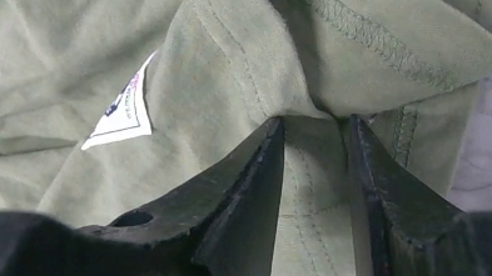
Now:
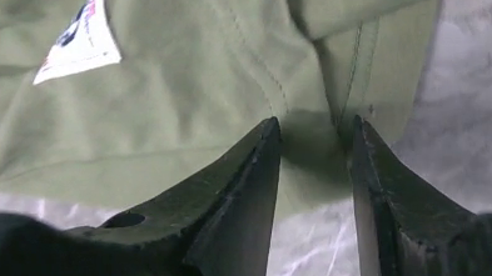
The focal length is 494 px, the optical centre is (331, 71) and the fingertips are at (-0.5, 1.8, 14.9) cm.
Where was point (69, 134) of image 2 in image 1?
[105, 201]
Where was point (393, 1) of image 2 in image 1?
[429, 91]
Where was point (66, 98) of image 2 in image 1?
[105, 166]
